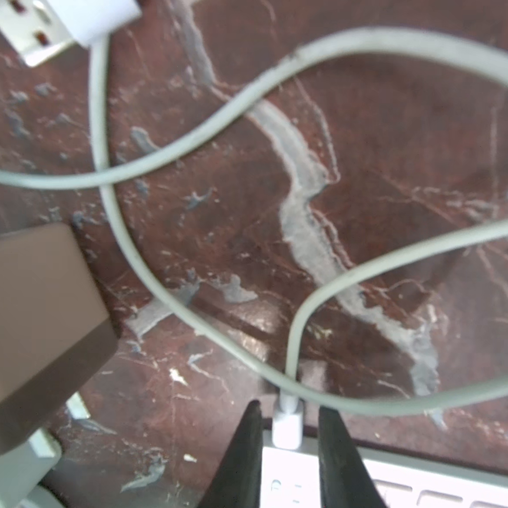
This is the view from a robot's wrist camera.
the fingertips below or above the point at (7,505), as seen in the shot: above
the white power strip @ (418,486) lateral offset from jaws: 4.5 centimetres to the right
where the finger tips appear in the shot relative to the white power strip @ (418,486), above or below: above
